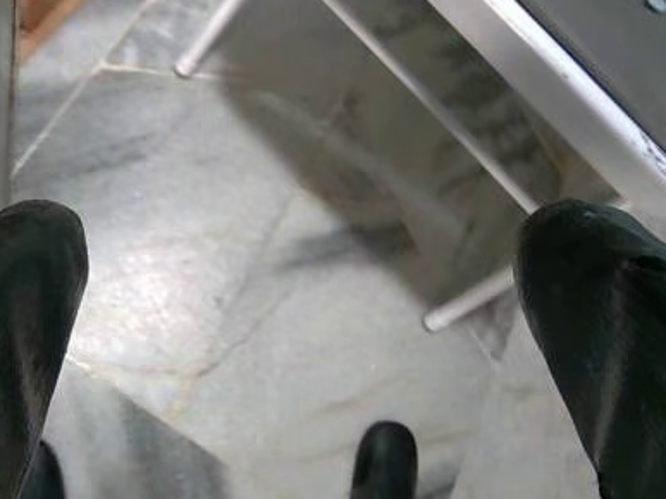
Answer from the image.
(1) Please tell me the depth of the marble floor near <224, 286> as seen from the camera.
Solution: 73.7 centimeters
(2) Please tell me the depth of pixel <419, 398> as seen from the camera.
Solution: 78.6 centimeters
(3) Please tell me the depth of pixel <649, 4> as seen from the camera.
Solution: 44.2 centimeters
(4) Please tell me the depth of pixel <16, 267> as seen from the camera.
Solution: 7.4 centimeters
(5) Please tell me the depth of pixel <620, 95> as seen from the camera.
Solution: 42.6 centimeters
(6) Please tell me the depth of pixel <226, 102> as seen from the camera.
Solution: 77.7 centimeters
